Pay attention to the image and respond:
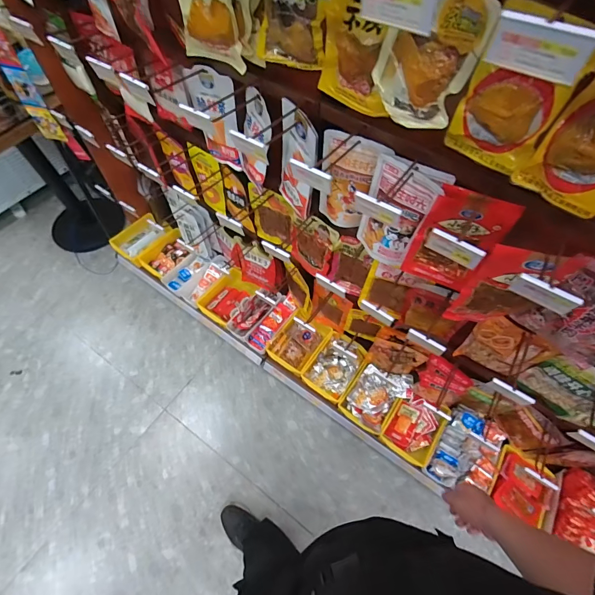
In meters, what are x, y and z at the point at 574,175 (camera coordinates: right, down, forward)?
(0.422, -0.185, 0.519)

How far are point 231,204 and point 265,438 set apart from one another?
945mm

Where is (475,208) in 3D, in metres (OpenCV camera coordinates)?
(0.336, -0.168, 0.646)

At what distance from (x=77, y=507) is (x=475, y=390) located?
4.998 ft

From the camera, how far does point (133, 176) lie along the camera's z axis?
4.730ft

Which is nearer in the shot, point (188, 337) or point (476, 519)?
point (476, 519)

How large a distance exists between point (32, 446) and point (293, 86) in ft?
5.454

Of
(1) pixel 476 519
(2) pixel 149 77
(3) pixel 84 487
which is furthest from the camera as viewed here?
(3) pixel 84 487

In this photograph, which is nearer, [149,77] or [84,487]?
[149,77]

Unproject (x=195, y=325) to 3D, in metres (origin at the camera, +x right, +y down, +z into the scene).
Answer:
(-0.498, 0.136, 1.680)

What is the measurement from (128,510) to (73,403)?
52.4 cm

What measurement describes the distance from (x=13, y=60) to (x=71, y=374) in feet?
3.941

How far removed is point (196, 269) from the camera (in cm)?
157.8

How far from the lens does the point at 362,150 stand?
2.407 feet

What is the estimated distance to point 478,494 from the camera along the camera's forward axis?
0.632 m

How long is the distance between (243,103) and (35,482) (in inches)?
62.46

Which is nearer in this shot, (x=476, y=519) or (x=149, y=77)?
(x=476, y=519)

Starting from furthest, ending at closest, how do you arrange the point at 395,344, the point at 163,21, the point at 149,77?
the point at 395,344
the point at 149,77
the point at 163,21

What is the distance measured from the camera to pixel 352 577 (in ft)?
1.344

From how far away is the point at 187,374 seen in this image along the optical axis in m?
1.557

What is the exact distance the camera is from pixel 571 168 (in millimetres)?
508

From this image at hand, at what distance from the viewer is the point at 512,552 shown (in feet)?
1.761

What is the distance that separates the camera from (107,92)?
110.4 centimetres
